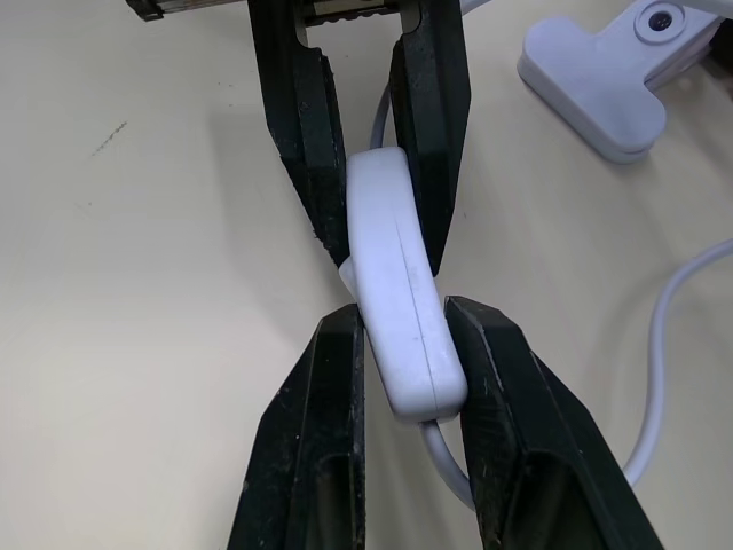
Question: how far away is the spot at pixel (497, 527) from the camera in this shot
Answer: Approximately 6.8 centimeters.

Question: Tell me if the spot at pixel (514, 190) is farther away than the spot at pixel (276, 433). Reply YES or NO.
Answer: YES.

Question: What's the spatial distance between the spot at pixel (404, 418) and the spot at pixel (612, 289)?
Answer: About 12.2 centimeters, straight-line.

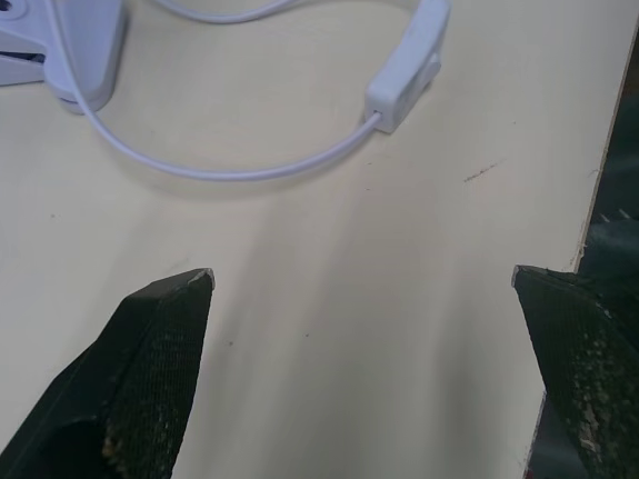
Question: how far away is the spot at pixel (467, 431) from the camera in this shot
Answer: Approximately 14.0 centimeters.

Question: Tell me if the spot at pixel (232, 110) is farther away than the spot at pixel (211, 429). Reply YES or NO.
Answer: YES.

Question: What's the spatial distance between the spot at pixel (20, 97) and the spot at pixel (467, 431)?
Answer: About 24.8 centimeters, straight-line.

